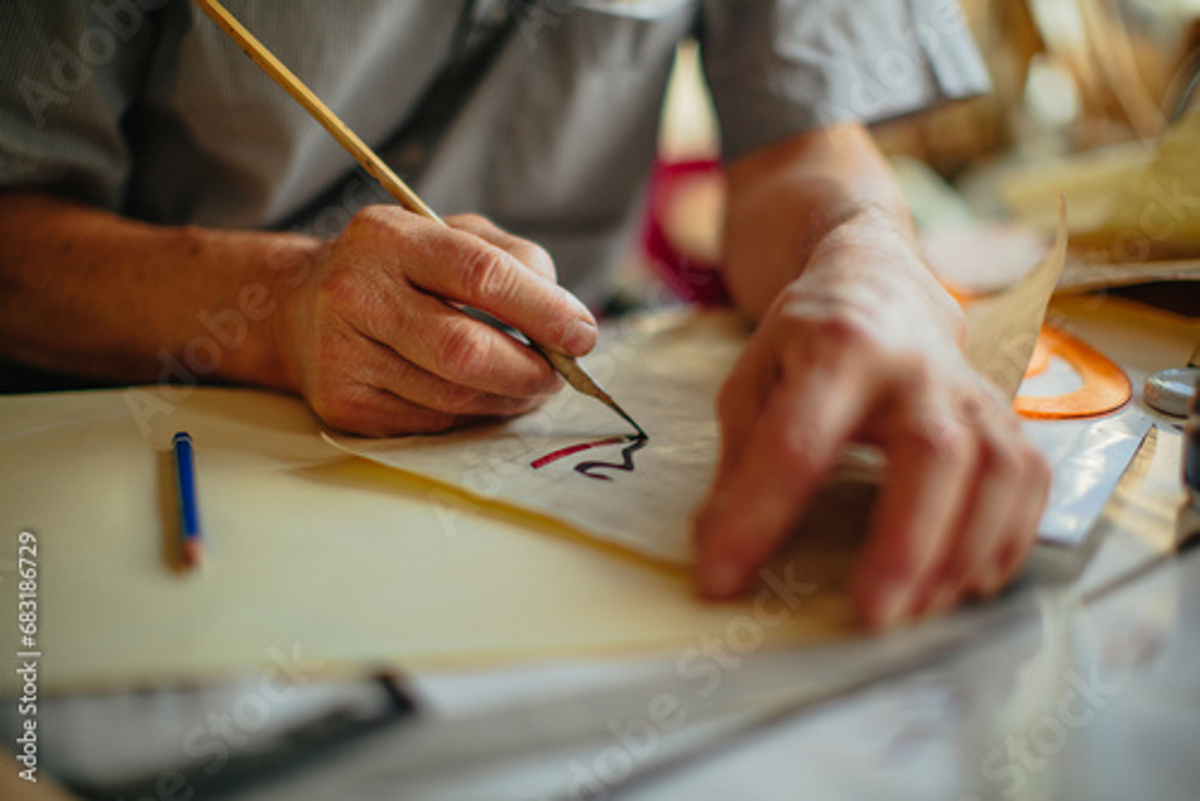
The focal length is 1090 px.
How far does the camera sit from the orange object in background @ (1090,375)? Roughly 69.1 centimetres
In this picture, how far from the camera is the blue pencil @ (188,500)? Roughly 54.9 centimetres
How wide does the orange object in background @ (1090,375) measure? Roughly 6.5 centimetres
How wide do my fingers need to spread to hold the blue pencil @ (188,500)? Roughly 0.7 centimetres
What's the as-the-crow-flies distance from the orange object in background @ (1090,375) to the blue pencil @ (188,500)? Roughly 54.1 centimetres
